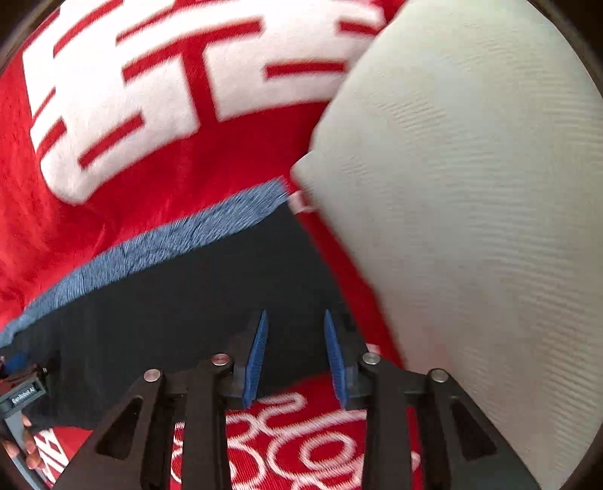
**Question:** distance from camera to pixel (150, 360)?
**Answer:** I'd say 133 mm.

**Question:** Need depth of pixel (214, 112) from the camera.
**Answer:** The depth is 167 mm.

**Question:** How far is pixel (282, 401) from pixel (240, 248)?
**Answer:** Around 110 mm, point to point.

**Question:** Compare pixel (198, 325) with pixel (240, 248): which one is closer to the camera?
**Answer:** I'd say pixel (198, 325).

**Question:** Please tell me the depth of pixel (167, 378) as seen from the camera.
**Answer:** Somewhere near 65 mm.

